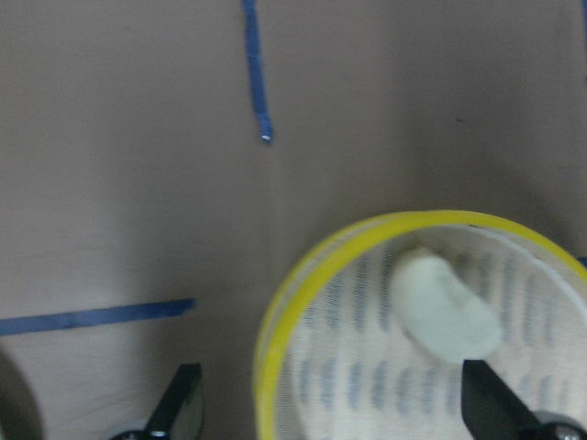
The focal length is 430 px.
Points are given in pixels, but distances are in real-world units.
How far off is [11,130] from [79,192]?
0.056 meters

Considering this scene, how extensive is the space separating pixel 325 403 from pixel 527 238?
147mm

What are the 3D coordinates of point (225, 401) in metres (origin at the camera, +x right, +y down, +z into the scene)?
(-0.046, 0.117, 0.278)

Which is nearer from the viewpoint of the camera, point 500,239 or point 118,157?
point 500,239

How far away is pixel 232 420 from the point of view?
279 millimetres

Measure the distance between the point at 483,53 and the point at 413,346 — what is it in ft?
0.668

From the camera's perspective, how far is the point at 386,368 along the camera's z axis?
24.8 centimetres

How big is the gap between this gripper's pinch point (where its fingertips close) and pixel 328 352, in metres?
0.087

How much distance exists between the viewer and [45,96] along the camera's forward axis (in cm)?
26.6

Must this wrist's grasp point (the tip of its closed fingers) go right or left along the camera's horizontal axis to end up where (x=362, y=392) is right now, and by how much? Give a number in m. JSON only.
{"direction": "right", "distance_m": 0.026}

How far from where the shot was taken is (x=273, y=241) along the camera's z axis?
280 millimetres

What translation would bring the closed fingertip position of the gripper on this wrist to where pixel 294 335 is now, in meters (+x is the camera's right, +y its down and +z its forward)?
(-0.013, 0.007, 0.081)

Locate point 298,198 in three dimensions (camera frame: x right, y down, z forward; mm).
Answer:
(2, -15, 282)

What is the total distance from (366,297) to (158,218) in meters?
0.140

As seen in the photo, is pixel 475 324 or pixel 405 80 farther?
pixel 405 80

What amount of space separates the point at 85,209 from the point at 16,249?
0.162 feet

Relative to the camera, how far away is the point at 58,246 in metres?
0.268

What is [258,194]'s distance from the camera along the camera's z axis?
0.279 m

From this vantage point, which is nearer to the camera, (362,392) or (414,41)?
(362,392)

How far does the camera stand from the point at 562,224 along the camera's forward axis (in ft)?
0.984

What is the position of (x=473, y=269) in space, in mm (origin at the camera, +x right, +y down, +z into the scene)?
(105, 29, 252)

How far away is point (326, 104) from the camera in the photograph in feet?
0.928

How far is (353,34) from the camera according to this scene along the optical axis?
28.4 cm

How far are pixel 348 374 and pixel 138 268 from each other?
0.146m

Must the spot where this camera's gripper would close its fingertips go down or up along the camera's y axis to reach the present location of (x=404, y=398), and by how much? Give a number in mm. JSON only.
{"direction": "down", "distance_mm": 46}
